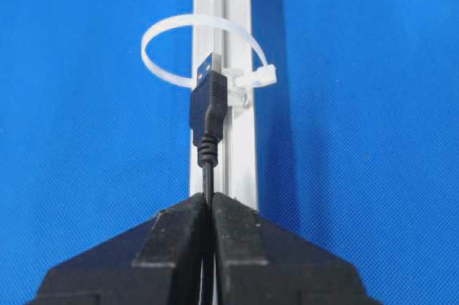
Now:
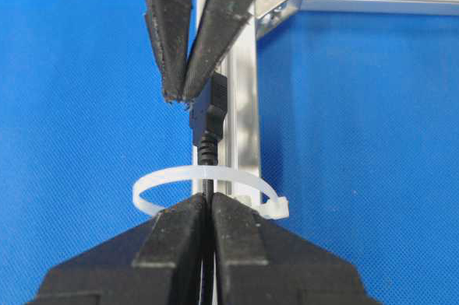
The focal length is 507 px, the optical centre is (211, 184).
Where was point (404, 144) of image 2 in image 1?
[383, 41]
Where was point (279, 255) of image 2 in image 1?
on the gripper
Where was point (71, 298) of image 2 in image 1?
on the gripper
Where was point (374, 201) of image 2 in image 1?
[354, 88]
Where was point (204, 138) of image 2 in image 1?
moved
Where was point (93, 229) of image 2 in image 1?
[105, 111]
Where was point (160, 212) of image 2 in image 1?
on the gripper
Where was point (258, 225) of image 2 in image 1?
on the gripper
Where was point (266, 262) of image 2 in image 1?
on the gripper
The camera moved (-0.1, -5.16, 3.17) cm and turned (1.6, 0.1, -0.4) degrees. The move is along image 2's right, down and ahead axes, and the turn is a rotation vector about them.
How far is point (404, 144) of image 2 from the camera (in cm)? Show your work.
Same point in image 1: (383, 41)
Lens distortion: small
With the camera's turn undone = (383, 41) rotated by (-1.6, -0.1, 0.4) degrees = (382, 57)
Parallax in y = 57 - 144 = -87 px
Pixels from centre = 57 - 184 = -127 px
Depth = (focal length * move down - pixels from centre * move ahead) / parallax = (507 * (-5.16) - (-127) * 3.17) / (-87) = (-2616.12 - (-402.59)) / (-87) = -2213.53 / (-87) = 25.4 cm
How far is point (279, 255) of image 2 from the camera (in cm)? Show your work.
Same point in image 1: it moves with the camera, so can't triangulate
Estimated depth ~ 10.1 cm
